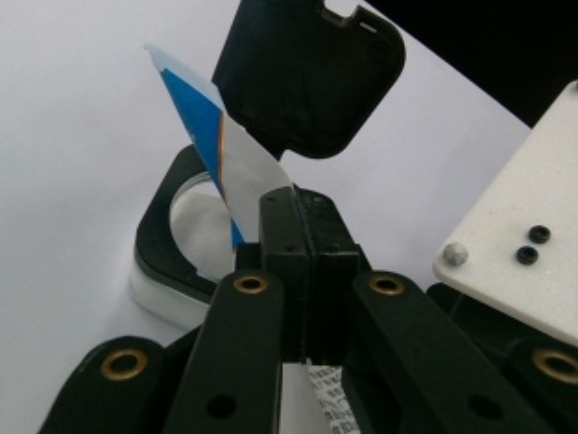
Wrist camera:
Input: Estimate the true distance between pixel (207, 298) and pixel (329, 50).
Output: My estimate is 4.6 inches.
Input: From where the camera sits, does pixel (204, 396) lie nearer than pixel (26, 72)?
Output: Yes.
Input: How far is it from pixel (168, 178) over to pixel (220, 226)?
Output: Straight line: 1.3 inches.
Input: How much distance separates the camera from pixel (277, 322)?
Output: Depth: 2.6 inches.
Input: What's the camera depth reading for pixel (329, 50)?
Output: 6.6 inches from the camera.
